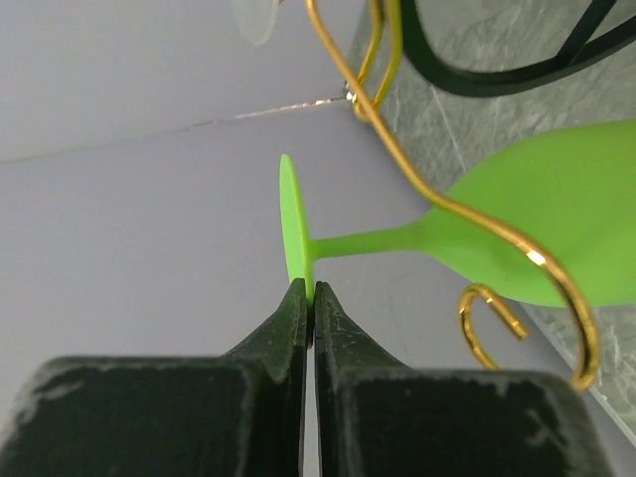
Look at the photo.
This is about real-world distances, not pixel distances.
1. What is the distance between point column 174, row 124 and point column 61, row 392, measured point to point? A rough figure will do. Use a full sentence.
The direct distance between point column 174, row 124 and point column 61, row 392 works out to 51 centimeters.
2. What is the distance between point column 618, row 198 and point column 229, row 341, measured point to point? A rough figure will do. Use a full sentence.
The direct distance between point column 618, row 198 and point column 229, row 341 works out to 31 centimeters.
3. What is the distance between point column 499, row 273 and point column 315, row 77, measured point to point? A rough figure will do. Use a full sentence.
The direct distance between point column 499, row 273 and point column 315, row 77 works out to 47 centimeters.
4. what is distance of point column 579, row 297 to the camera
A rough figure will do. Use a full sentence.
Looking through the camera, point column 579, row 297 is about 9 centimeters away.
5. Which is nearer to the camera, would you say: point column 618, row 198 or point column 174, row 124? Use a full sentence.
Of point column 174, row 124 and point column 618, row 198, the one nearer the lens is point column 618, row 198.
6. For point column 229, row 341 and point column 61, row 392, how much farther from the camera is the first? A rough figure will do. Use a full sentence.
Along the optical axis, point column 229, row 341 is offset behind point column 61, row 392 by 32 centimeters.
